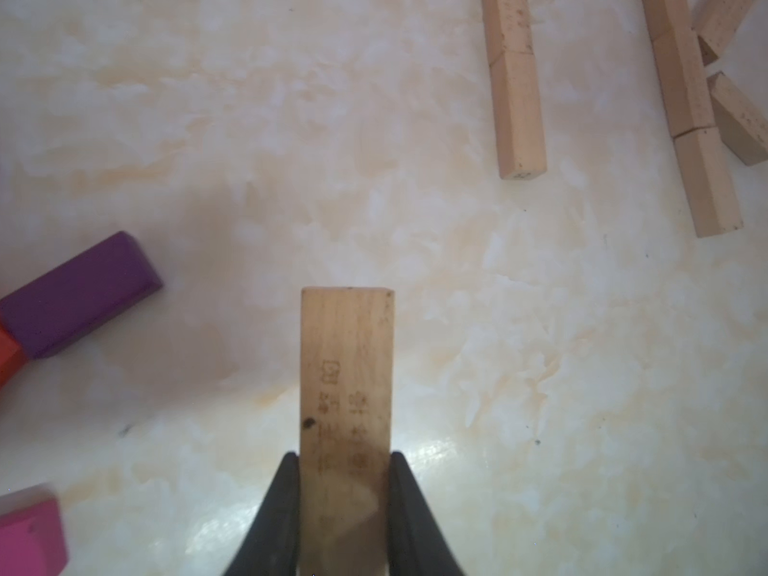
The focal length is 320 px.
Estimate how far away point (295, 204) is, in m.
0.187
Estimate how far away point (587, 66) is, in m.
0.243
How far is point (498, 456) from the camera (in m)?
0.201
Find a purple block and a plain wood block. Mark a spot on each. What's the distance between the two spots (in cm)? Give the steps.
Purple block: pixel (92, 286), depth ≈ 14.9 cm
Plain wood block: pixel (704, 173), depth ≈ 24.2 cm
Difference in the image plane ≈ 39.5 cm
Depth difference = 24.2 - 14.9 = 9.3 cm
Total distance = √(difference in the image plane² + depth difference²) = √(39.5² + 9.3²) = 40.6 cm
